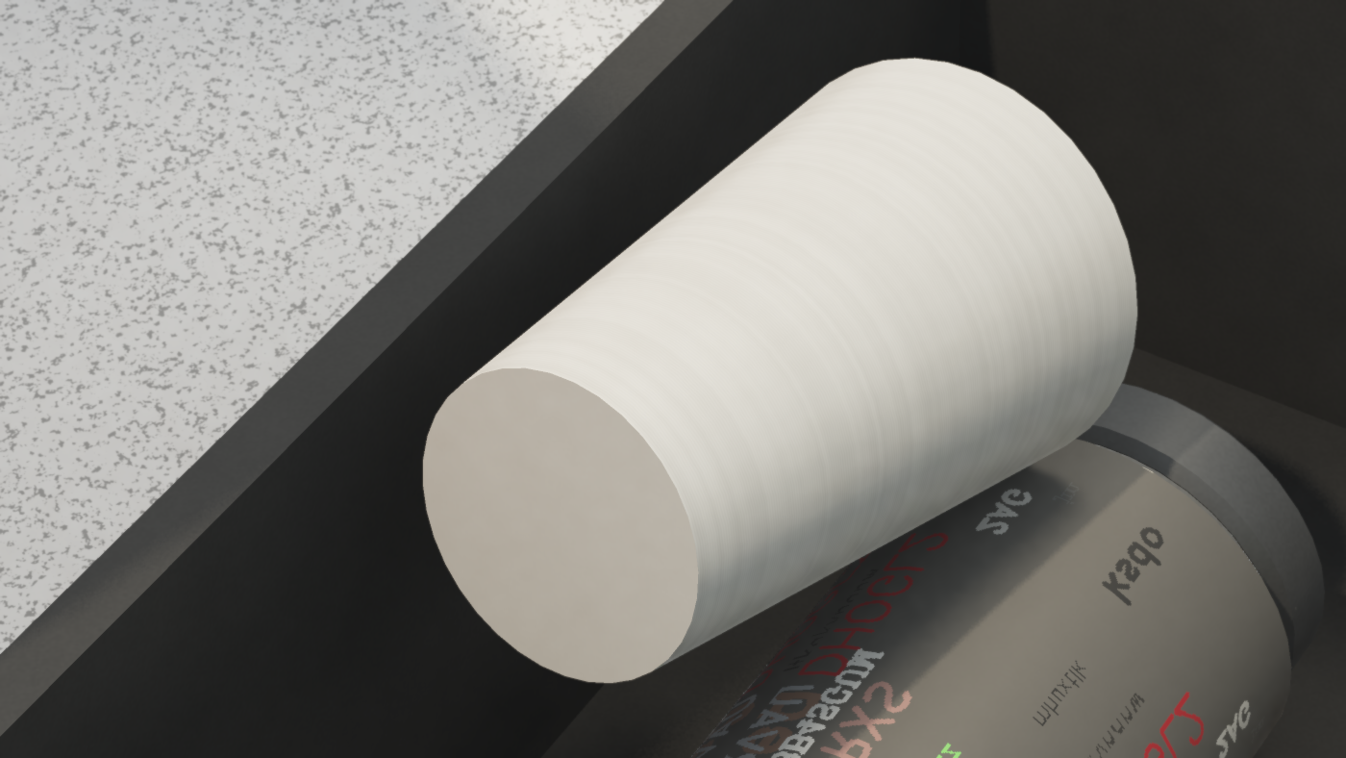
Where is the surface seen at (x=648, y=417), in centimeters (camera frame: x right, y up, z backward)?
(-0.3, -0.5, -52.1)

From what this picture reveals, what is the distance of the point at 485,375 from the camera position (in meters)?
0.532

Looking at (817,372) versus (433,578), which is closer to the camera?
(817,372)

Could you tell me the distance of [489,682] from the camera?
636 mm

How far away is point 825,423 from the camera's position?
1.767 ft

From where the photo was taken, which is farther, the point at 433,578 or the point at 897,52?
the point at 897,52

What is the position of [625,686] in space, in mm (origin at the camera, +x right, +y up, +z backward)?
(-8, -53, -675)

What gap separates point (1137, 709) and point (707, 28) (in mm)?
127

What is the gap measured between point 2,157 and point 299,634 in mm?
245

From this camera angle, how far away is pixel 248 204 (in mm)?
777

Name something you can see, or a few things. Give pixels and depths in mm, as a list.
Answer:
- jar (1060, 614): 590 mm

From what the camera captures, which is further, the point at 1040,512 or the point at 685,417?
the point at 1040,512

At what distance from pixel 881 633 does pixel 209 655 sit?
103mm

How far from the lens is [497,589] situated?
546mm

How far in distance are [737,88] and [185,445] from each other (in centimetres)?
14.8

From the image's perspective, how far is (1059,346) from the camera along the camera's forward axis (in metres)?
0.576

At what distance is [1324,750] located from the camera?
0.659 metres

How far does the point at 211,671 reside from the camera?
1.823 ft
